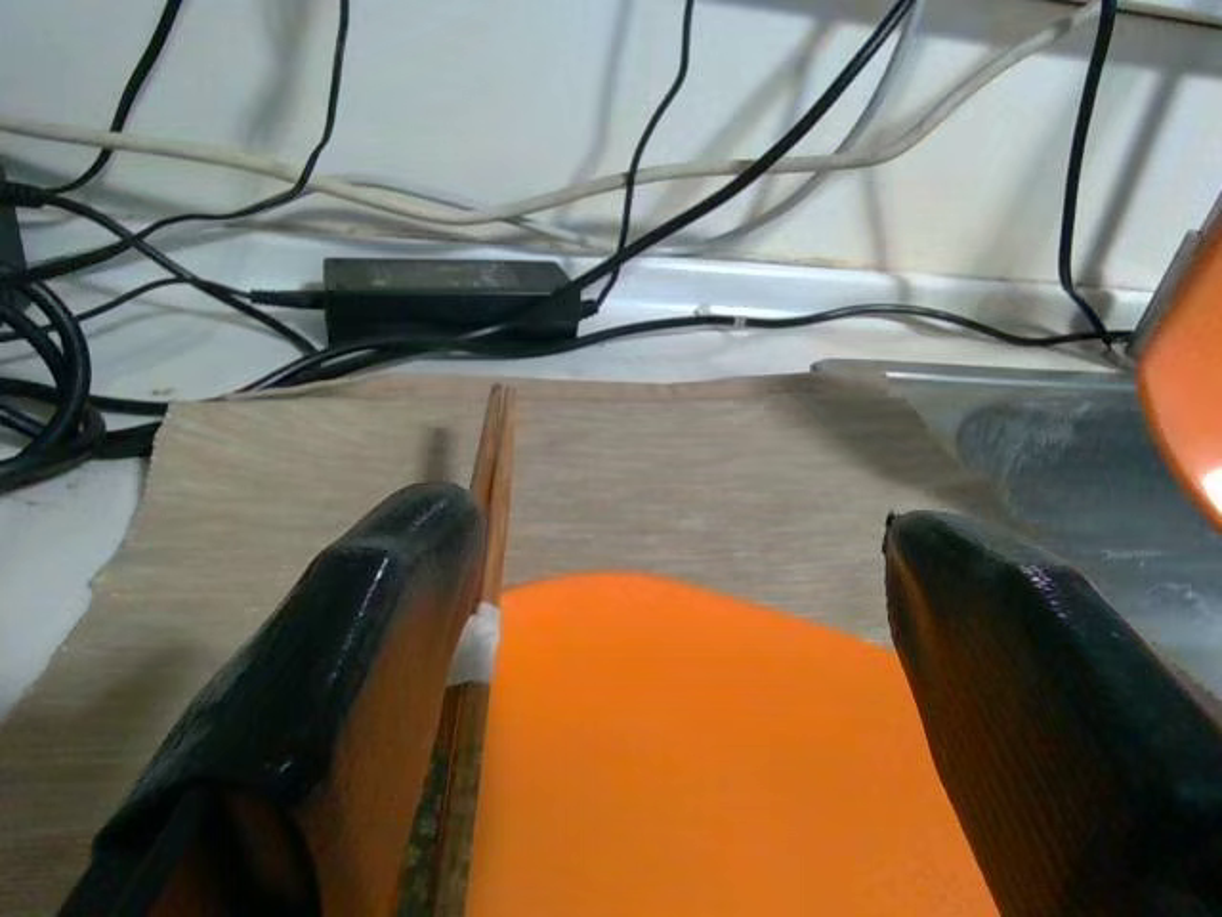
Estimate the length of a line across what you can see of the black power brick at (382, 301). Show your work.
True size ≈ 17.2 cm
Edge pixels: (258, 301), (585, 301)
Apparent size = 585 − 258 = 327 px
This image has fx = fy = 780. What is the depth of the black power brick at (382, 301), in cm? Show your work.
Distance = focal length × true size ÷ apparent size = 780 × 17.2 ÷ 327 = 41.0 cm
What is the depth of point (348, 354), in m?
0.369
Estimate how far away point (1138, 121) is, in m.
0.503
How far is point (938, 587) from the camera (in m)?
0.086
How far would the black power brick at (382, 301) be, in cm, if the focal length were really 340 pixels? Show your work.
Distance = focal length × true size ÷ apparent size = 340 × 17.2 ÷ 327 = 17.9 cm
